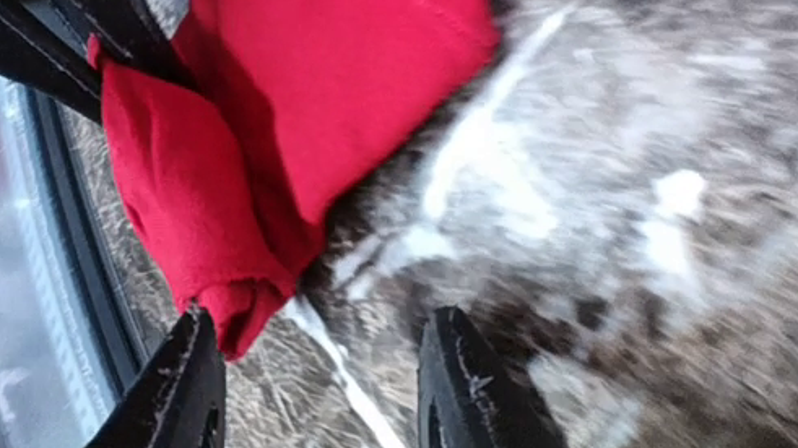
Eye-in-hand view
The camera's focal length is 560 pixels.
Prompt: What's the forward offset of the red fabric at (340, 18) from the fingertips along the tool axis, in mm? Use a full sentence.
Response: Counting only the direction the gripper points, the red fabric at (340, 18) is ahead of the jaw tips by 45 millimetres.

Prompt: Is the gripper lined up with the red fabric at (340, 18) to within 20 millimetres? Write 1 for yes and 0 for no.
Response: 0

